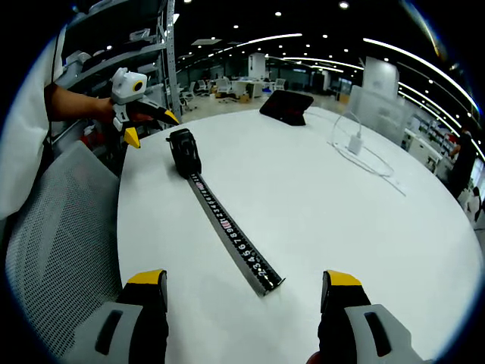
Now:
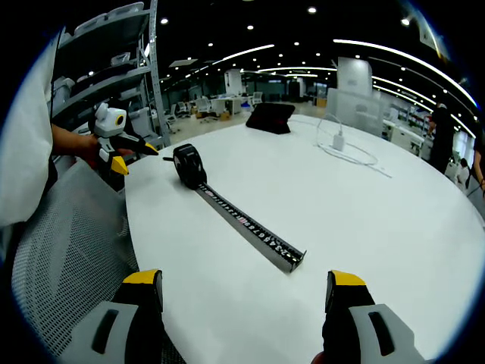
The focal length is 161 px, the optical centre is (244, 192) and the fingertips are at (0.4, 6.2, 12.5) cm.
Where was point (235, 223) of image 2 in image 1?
[218, 226]
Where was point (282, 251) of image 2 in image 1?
[259, 271]
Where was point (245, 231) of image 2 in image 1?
[225, 239]
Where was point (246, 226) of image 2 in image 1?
[228, 233]
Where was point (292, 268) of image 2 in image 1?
[265, 292]
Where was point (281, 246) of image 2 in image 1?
[260, 264]
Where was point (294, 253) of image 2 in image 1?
[272, 276]
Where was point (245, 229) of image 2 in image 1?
[226, 236]
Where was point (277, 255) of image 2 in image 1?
[253, 275]
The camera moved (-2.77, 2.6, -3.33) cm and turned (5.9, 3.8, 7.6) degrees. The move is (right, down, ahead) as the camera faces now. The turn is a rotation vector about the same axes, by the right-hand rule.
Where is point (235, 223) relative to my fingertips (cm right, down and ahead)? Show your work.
Match in image 1: (218, 226)
Lens distortion: small
With the camera's turn undone = (218, 226) rotated by (-5.9, -3.8, -7.6) degrees = (212, 248)
Parallax in y = 248 − 223 = 25 px
Pixels from centre = 248 − 192 = 56 px
Depth = (focal length × move down − pixels from centre × move ahead) ÷ parallax = (161 × 2.6 − 56 × (-3.33)) ÷ 25 = (418.6 − (-186.48)) ÷ 25 = 605.08 ÷ 25 = 24.2 cm
Right of the camera = (x − centre x) × depth ÷ focal length = (235 − 244) × 24.2 ÷ 161 = -1.4 cm
Down from the camera = (y − centre y) × depth ÷ focal length = (223 − 192) × 24.2 ÷ 161 = 4.7 cm
From the fingertips = (right, down, depth) − fingertips = (-1.4, 4.7, 24.2) − (0.4, 6.2, 12.5) = (-1.8, -1.5, 11.7) cm
Is that point where the fingertips would close? no
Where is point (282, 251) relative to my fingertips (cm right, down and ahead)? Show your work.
Match in image 1: (259, 271)
Lens distortion: small
With the camera's turn undone = (259, 271) rotated by (-5.9, -3.8, -7.6) degrees = (261, 290)
Parallax in y = 290 − 251 = 39 px
Pixels from centre = 290 − 192 = 98 px
Depth = (focal length × move down − pixels from centre × move ahead) ÷ parallax = (161 × 2.6 − 98 × (-3.33)) ÷ 39 = (418.6 − (-326.34)) ÷ 39 = 744.94 ÷ 39 = 19.1 cm
Right of the camera ≈ 4.8 cm
Down from the camera ≈ 7.4 cm
From the fingertips = (right, down, depth) − fingertips = (4.8, 7.4, 19.1) − (0.4, 6.2, 12.5) = (4.4, 1.2, 6.6) cm
Is that point where the fingertips would close? no
